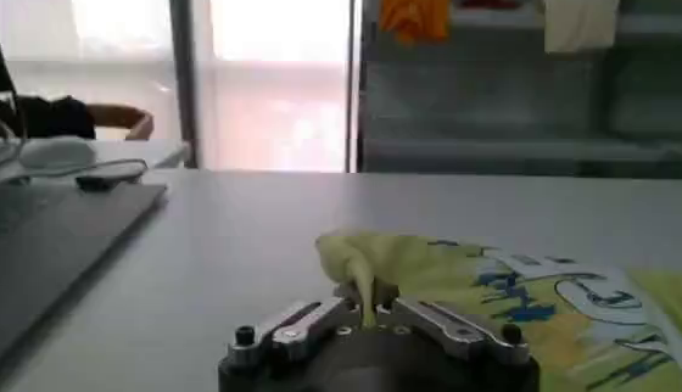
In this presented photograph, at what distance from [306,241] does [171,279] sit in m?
0.126

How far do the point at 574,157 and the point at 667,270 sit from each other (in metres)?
0.939

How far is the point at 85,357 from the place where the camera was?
0.767ft

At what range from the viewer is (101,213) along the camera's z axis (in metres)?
0.404

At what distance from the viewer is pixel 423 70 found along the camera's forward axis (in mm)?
1454

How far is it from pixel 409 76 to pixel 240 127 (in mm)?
761

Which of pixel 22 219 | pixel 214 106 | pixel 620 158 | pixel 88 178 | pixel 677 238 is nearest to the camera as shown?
pixel 22 219

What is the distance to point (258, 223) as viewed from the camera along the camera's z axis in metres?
0.429

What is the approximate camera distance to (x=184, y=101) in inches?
67.18

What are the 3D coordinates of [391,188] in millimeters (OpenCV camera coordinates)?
(71, -11, 564)

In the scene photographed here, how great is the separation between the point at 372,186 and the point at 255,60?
50.98 inches

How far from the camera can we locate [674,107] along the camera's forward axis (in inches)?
58.25

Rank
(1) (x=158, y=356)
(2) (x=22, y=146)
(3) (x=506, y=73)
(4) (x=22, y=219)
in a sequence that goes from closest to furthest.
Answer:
(1) (x=158, y=356)
(4) (x=22, y=219)
(2) (x=22, y=146)
(3) (x=506, y=73)

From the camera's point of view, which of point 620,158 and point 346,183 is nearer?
point 346,183

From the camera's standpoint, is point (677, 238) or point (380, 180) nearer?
point (677, 238)

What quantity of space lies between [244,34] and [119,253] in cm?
147.8

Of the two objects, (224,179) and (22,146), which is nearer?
(224,179)

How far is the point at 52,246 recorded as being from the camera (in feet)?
1.096

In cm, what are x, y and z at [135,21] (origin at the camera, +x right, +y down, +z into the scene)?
(-84.5, -71.9, 163.4)

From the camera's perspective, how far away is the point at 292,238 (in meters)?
0.398

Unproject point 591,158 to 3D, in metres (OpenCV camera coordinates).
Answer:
(0.739, -0.110, 1.177)

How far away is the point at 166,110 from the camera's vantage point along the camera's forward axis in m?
1.745

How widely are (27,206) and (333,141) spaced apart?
1.389 metres
